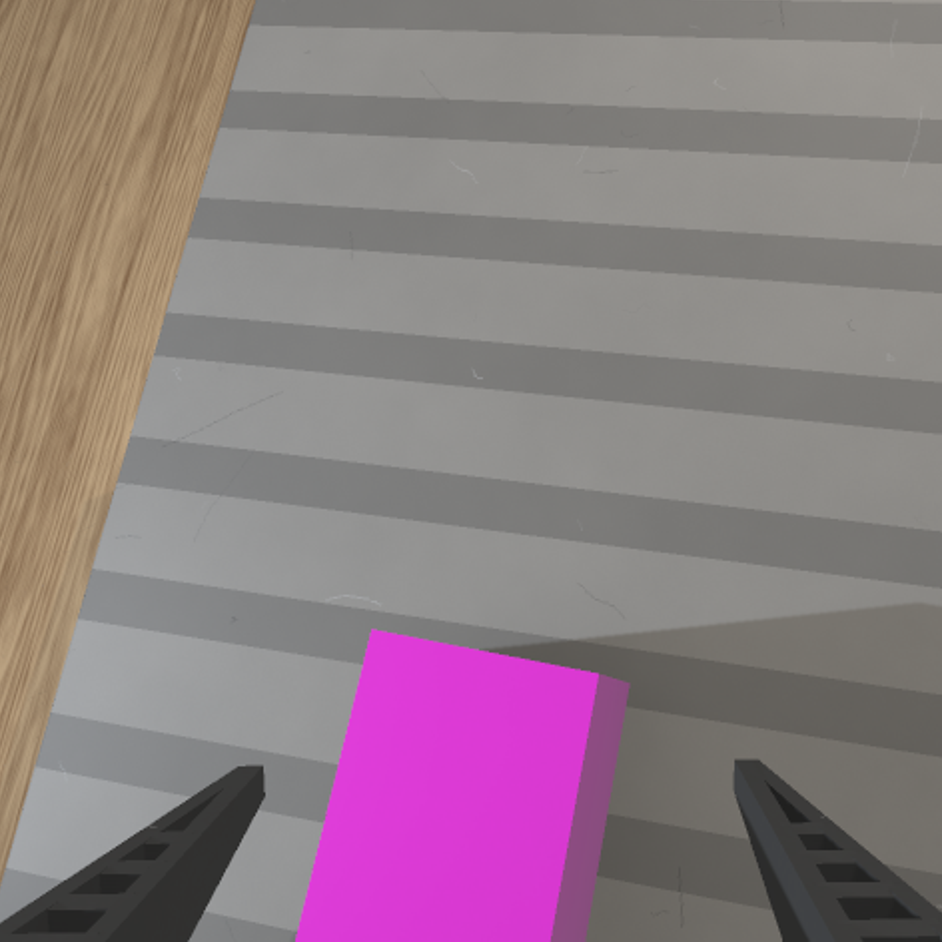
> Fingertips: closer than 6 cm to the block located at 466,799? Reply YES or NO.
YES
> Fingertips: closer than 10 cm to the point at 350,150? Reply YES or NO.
NO
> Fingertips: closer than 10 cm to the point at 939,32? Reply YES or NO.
NO
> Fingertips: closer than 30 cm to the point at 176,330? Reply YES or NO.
YES
